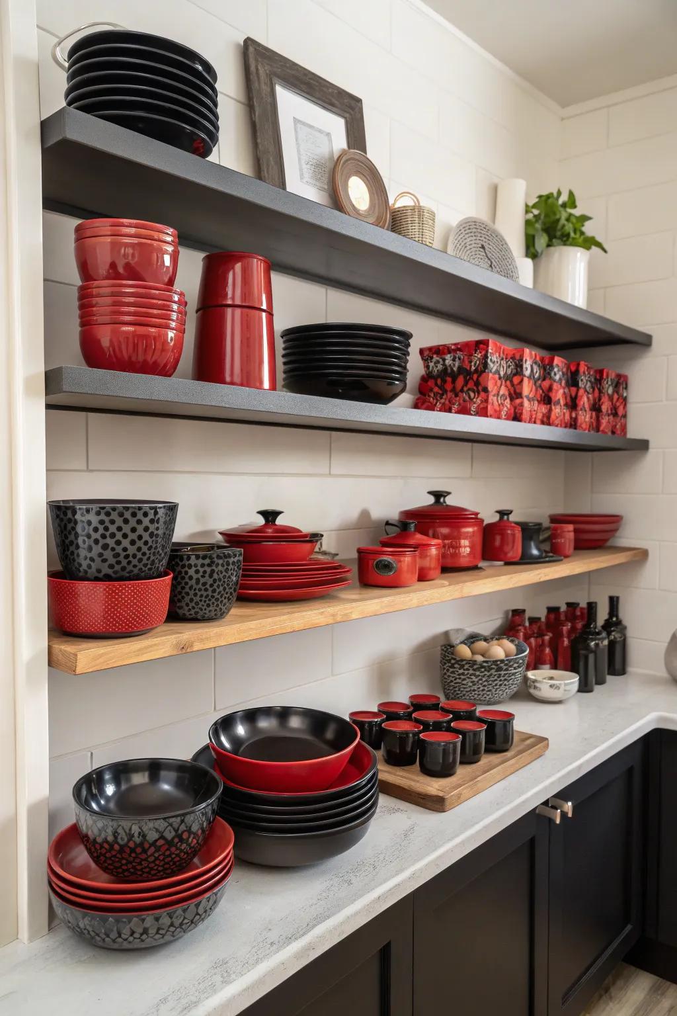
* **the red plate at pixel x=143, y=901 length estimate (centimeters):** 20
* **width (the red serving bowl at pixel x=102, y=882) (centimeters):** 24
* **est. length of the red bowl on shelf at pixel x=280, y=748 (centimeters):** 22
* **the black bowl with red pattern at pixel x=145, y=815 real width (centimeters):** 18
